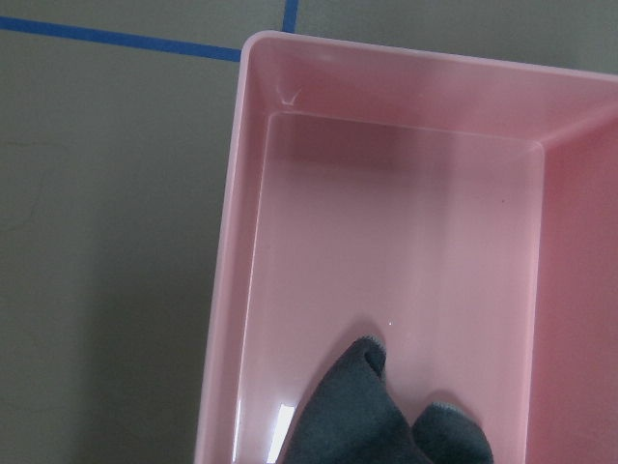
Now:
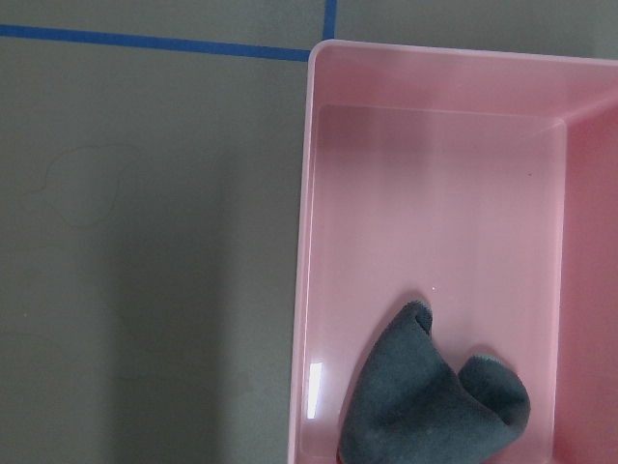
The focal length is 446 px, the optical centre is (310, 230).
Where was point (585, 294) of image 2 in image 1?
[560, 339]
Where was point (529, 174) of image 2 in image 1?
[502, 201]
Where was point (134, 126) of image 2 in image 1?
[65, 124]
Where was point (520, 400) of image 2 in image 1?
[483, 459]
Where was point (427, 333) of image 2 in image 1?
[378, 374]
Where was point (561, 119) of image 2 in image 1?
[539, 142]
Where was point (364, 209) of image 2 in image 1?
[316, 229]
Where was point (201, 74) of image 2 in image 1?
[144, 72]
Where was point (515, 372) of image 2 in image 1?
[479, 425]
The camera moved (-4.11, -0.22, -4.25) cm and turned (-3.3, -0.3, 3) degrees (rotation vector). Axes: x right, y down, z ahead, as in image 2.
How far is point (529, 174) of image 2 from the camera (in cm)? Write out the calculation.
Same point in image 1: (502, 201)
Lens distortion: small
Corrected for the turn = (502, 201) rotated by (3.3, 0.3, -3) degrees = (503, 165)
Parallax in x = 503 − 529 = -26 px
Pixels from centre = 503 − 310 = 193 px
Depth = (focal length × move right − pixels from centre × move ahead) / parallax = (446 × (-4.11) − 193 × (-4.25)) / (-26) = (-1833.06 − (-820.25)) / (-26) = -1012.81 / (-26) = 39.0 cm
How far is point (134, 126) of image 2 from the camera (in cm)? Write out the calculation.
Same point in image 1: (65, 124)
Lens distortion: small
Corrected for the turn = (65, 124) rotated by (3.3, 0.3, -3) degrees = (59, 110)
Parallax in x = 59 − 134 = -75 px
Pixels from centre = 59 − 310 = -251 px
Depth = (focal length × move right − pixels from centre × move ahead) / parallax = (446 × (-4.11) − (-251) × (-4.25)) / (-75) = (-1833.06 − 1066.75) / (-75) = -2899.81 / (-75) = 38.7 cm
